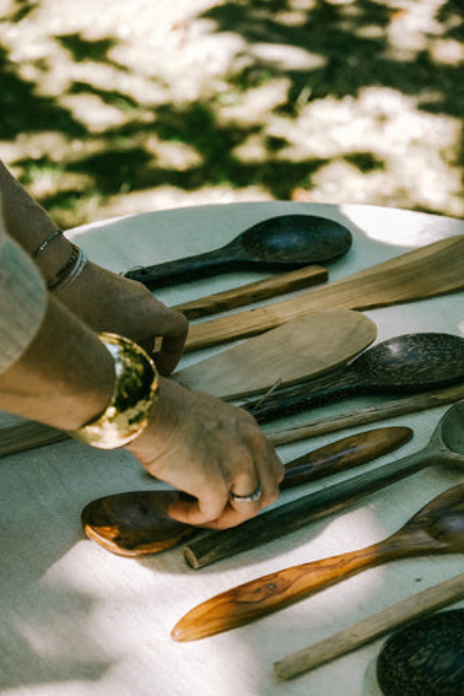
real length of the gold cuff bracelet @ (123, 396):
0.060 m.
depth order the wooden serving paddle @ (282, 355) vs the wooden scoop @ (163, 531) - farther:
The wooden serving paddle.
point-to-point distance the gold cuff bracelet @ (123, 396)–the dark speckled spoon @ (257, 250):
0.344 m.
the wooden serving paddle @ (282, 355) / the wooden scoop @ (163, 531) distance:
0.193 m.
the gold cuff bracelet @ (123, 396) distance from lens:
0.680 m.
